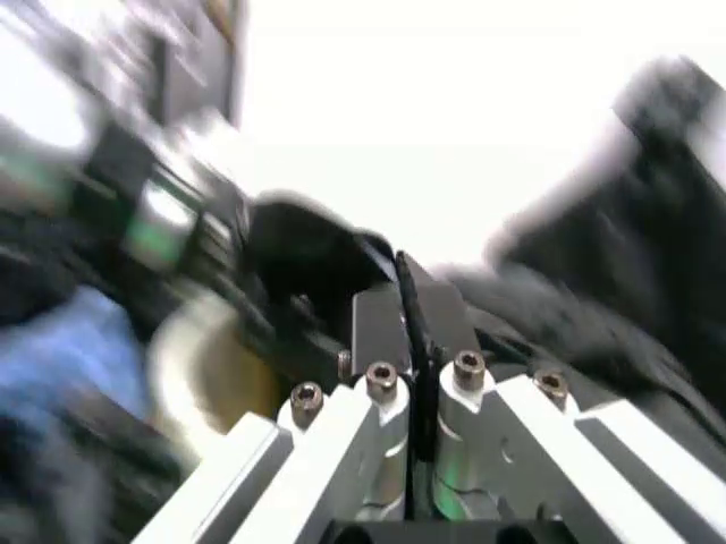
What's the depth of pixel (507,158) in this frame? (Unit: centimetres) ~49.7 cm
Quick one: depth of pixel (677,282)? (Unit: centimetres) ~37.7 cm
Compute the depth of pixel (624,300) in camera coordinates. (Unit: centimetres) ~40.5 cm
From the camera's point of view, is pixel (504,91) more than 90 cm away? no
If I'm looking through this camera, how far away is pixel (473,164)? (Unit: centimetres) ~52.7 cm
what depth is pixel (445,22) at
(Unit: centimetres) ~54.7 cm
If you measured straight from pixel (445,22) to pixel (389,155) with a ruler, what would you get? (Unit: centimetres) ~17.0 cm
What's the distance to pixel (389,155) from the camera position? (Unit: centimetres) ~61.4 cm
